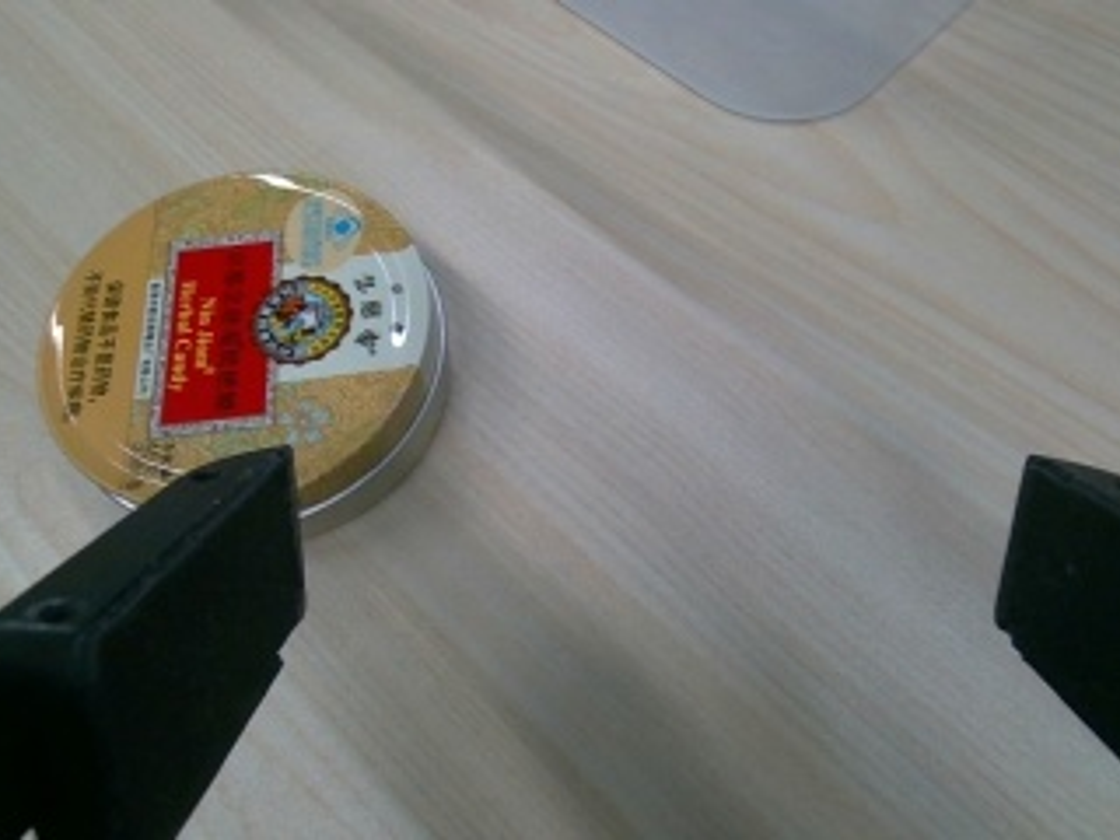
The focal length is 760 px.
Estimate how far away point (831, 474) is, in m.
0.147
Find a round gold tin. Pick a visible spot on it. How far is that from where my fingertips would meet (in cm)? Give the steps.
Where the fingertips would meet: at (633, 463), depth ≈ 11.2 cm
Round gold tin: at (246, 344), depth ≈ 13.3 cm
Forward = object depth − fingertip depth = 13.3 − 11.2 = 2.1 cm
Right of the fingertips ≈ -6.6 cm
Down from the fingertips ≈ -2.0 cm
Straight-line distance = √(forward² + right² + down²) = √(2.1² + (-6.6)² + (-2.0)²) = 7.2 cm
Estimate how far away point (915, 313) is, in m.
0.161
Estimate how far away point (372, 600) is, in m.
0.138
